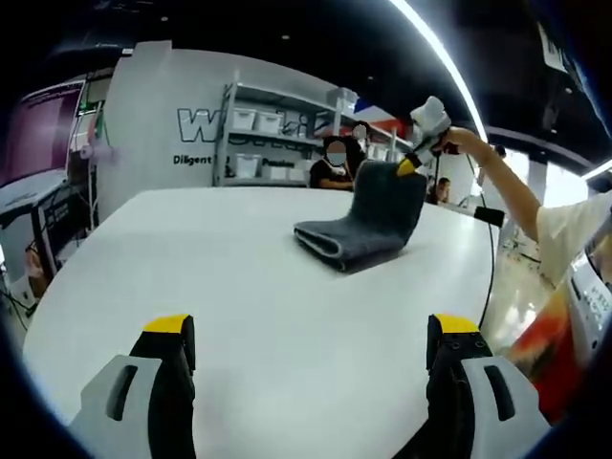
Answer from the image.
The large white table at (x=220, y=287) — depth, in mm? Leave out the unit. 218
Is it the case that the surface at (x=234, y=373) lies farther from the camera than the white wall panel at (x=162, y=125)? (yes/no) no
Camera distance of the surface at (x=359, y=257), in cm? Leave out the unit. 35
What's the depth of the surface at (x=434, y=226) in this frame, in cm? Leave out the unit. 74
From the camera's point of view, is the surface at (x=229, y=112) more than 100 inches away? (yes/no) no
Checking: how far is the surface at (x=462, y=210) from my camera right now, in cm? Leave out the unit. 246
